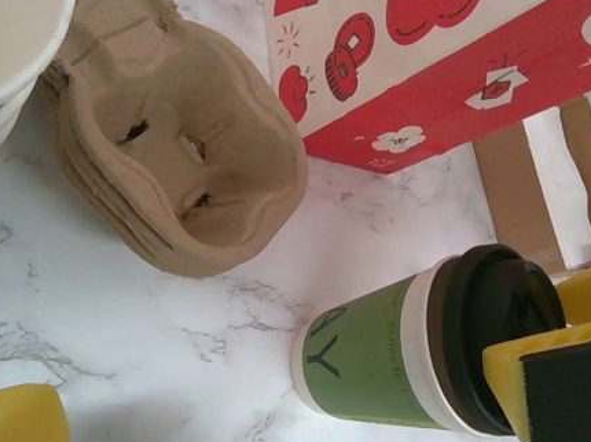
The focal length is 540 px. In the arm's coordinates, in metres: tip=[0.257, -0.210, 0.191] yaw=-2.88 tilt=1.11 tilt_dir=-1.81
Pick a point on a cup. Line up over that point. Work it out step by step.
Cup: at (395, 352)
Spot straight below the gripper: (29, 440)
Error right in the image ~ 0.122 m
Error up in the image ~ 0.041 m
Image right, in the arm's axes = (cos(yaw), sin(yaw)) = (cos(-2.88), sin(-2.88)) = (-0.966, -0.259)
Image up, in the arm's axes = (-sin(yaw), cos(yaw)) = (0.259, -0.966)
Move = error right * image right + error up * image up = 0.122 * (-0.966, -0.259) + 0.041 * (0.259, -0.966) = (-0.107, -0.071) m
Goal = tip + move = (0.257, -0.210) + (-0.107, -0.071) = (0.150, -0.281) m
Length of the move = sqrt((-0.107)**2 + (-0.071)**2) = 0.128 m
Lined up before moving (within 0.02 m)? 0.128 >= 0.02, so no
